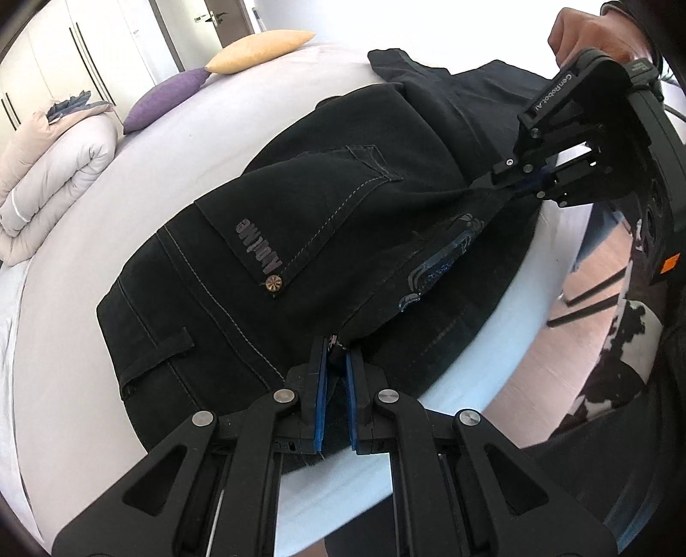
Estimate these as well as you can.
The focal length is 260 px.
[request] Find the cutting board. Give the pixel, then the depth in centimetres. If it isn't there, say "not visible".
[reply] not visible
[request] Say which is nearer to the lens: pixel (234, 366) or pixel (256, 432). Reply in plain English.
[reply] Pretty sure it's pixel (256, 432).
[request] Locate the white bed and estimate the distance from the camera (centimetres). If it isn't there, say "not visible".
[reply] (142, 180), 35.4 cm
